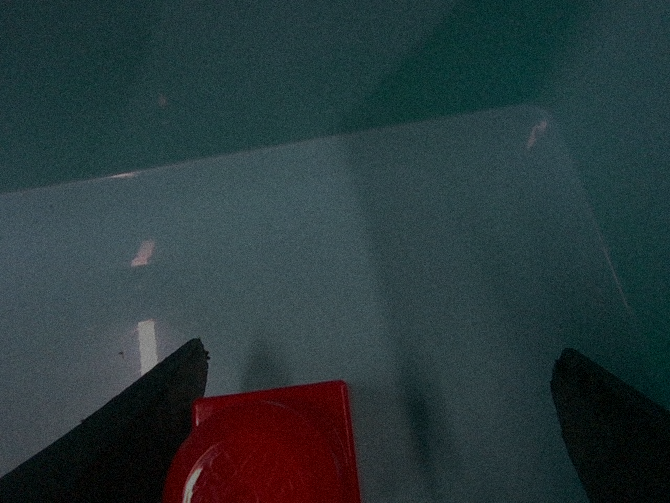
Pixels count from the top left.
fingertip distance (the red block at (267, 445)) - 42 millimetres.
